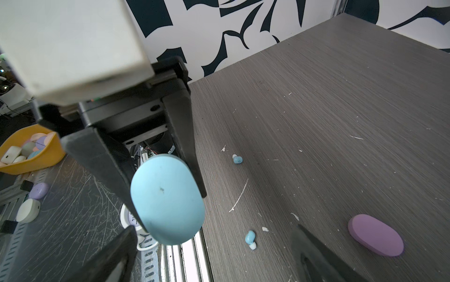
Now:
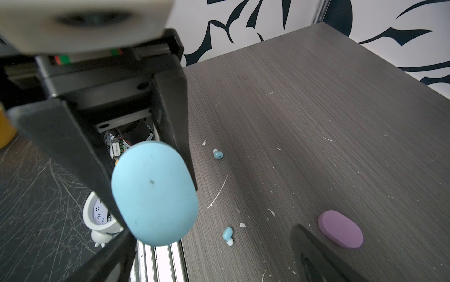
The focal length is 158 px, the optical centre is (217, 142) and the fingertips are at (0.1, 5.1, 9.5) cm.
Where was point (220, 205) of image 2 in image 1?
[241, 209]
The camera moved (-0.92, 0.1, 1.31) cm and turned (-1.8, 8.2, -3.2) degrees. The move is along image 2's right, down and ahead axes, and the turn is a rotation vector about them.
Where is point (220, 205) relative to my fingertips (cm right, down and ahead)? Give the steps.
Match in image 1: (241, 209)
Lens distortion: small
Without the rotation = (241, 209) rotated by (1.8, -8.2, 3.2) degrees = (215, 203)
Shift in x = 215 − 220 = -5 px, too small to triangulate
Estimated depth ≈ 31.4 cm
Right of the camera ≈ 0.6 cm
Down from the camera ≈ 11.7 cm
From the fingertips = (right, down, depth) − fingertips = (0.6, 11.7, 31.4) − (0.1, 5.1, 9.5) = (0.5, 6.6, 21.9) cm
Between the fingers? no
